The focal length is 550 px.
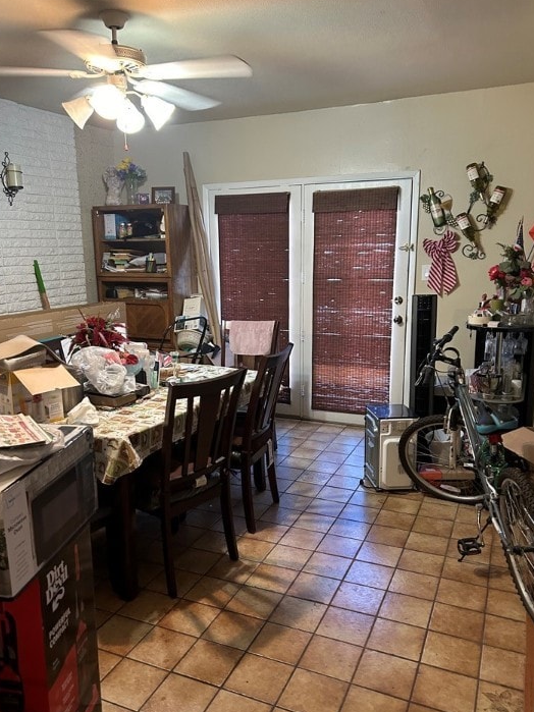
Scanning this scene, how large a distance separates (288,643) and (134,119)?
2428 millimetres

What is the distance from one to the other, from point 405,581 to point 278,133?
350cm

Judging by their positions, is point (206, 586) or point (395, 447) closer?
point (206, 586)

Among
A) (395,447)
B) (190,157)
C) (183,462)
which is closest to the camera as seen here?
(183,462)

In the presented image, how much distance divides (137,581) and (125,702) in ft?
2.02

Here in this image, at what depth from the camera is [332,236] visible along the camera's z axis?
4527mm

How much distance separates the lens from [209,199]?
4.88 m

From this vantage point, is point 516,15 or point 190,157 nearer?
point 516,15

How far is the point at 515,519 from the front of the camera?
2.28 meters

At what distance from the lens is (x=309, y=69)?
3336 millimetres

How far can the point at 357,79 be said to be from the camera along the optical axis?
3573 millimetres

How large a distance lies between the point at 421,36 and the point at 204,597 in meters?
2.90

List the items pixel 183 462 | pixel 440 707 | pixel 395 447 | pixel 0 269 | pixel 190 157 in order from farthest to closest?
pixel 190 157, pixel 0 269, pixel 395 447, pixel 183 462, pixel 440 707

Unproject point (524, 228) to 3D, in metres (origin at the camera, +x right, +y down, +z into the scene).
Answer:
(1.81, -0.90, 3.95)

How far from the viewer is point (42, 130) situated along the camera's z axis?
14.2 feet

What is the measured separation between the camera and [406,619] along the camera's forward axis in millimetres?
2266

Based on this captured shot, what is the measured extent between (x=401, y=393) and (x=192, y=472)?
2.53 m

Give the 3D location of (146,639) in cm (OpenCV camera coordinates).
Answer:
(-48, 112, 216)

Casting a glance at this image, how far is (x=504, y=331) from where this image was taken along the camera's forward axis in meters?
3.12

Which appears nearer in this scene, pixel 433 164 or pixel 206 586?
pixel 206 586

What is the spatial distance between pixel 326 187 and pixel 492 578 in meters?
3.11

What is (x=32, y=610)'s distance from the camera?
133 cm

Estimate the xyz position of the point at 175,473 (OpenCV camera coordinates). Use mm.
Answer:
(-409, 526, 2474)
